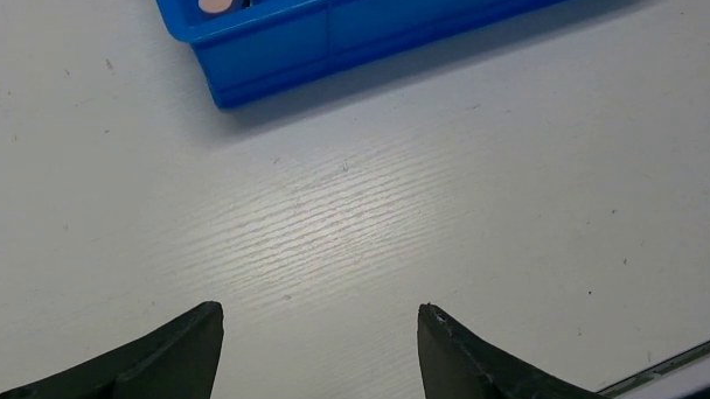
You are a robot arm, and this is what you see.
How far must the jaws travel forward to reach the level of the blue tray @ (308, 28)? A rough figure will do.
roughly 20cm

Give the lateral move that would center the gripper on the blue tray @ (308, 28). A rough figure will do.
1cm to the left

